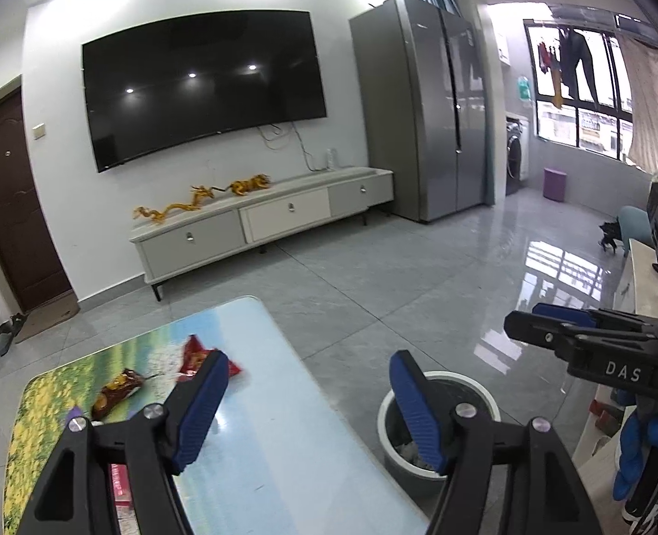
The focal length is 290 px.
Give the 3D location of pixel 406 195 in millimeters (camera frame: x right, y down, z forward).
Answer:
(588, -538, 2033)

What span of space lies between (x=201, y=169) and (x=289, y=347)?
157.5 centimetres

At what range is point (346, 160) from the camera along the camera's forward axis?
7.033 ft

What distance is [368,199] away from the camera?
2016 millimetres

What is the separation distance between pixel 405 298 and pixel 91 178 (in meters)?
1.891

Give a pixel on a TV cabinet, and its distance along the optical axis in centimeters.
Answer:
[263, 222], 165.2 centimeters

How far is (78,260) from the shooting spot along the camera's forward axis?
1301 millimetres

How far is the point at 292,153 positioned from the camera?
188.2cm

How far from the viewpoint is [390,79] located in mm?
1685

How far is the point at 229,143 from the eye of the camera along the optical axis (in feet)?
5.305

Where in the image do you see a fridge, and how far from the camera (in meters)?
(425, 120), 1.641 meters

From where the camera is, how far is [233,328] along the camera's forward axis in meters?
0.441

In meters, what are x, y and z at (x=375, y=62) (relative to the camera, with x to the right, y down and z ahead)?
(0.377, -1.531, 1.700)

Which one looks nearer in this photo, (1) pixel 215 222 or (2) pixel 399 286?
(2) pixel 399 286

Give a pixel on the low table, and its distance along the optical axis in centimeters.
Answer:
(277, 434), 27.1 centimeters

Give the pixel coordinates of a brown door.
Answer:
[9, 199]

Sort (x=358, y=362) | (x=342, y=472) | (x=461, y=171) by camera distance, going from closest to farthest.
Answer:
(x=342, y=472) → (x=358, y=362) → (x=461, y=171)

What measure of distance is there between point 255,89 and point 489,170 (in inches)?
81.90

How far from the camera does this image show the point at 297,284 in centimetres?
144.8

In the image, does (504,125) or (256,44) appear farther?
(504,125)

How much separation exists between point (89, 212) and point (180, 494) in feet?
5.860
